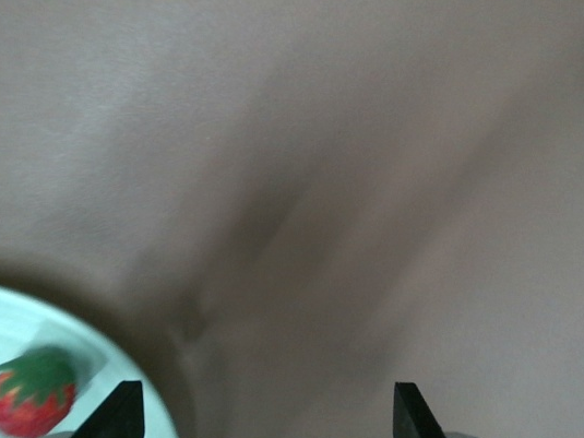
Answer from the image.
Query: Turn this picture through a full turn: is the red strawberry at [33, 390] then on the left or right of it?
1) right 2) left
Result: 2
Query: In a 1x2 grid whose cells are indexed by increasing x, which cell contains the red strawberry at [33, 390], column 0 or column 1?
1) column 1 2) column 0
Result: 2
